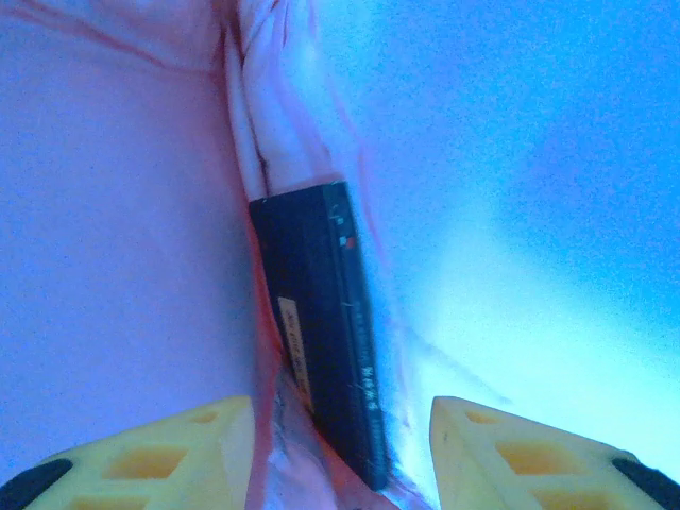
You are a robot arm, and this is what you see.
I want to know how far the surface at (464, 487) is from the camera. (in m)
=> Around 0.072m.
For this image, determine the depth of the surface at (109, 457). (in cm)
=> Around 6.5cm.
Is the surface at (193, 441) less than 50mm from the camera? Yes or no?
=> No.
